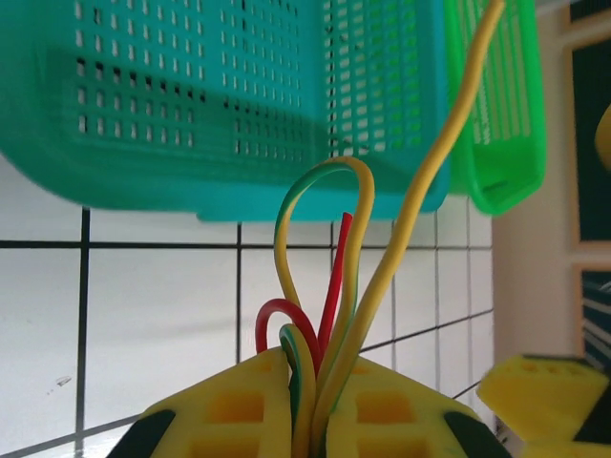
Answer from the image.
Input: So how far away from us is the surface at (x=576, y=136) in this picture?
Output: ~58.9 centimetres
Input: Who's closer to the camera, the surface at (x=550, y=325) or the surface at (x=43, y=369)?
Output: the surface at (x=43, y=369)
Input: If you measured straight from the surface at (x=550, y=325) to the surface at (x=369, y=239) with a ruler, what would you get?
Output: ~42.1 centimetres
